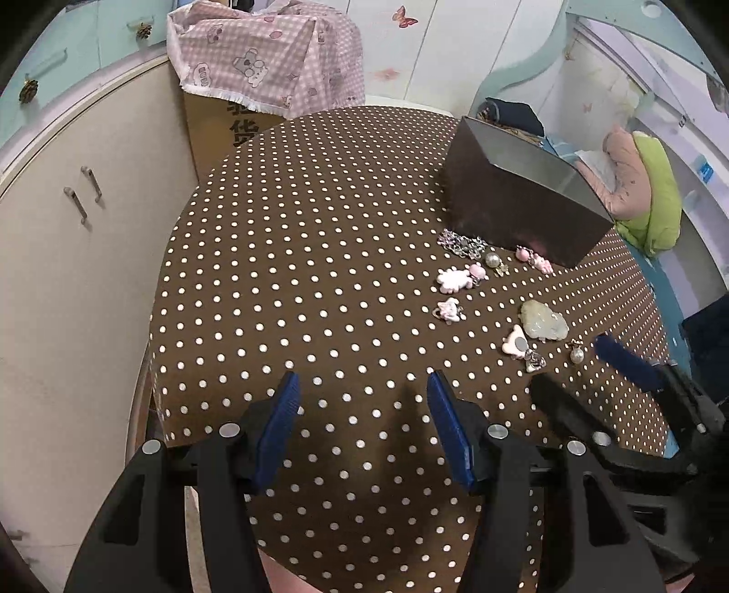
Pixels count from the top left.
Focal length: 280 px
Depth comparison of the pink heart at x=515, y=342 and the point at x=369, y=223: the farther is the point at x=369, y=223.
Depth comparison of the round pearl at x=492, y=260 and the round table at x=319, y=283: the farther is the round pearl.
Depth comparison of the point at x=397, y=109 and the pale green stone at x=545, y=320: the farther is the point at x=397, y=109.
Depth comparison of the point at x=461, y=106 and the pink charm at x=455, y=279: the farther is the point at x=461, y=106.
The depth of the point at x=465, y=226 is 20 cm.
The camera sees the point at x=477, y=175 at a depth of 17 cm.
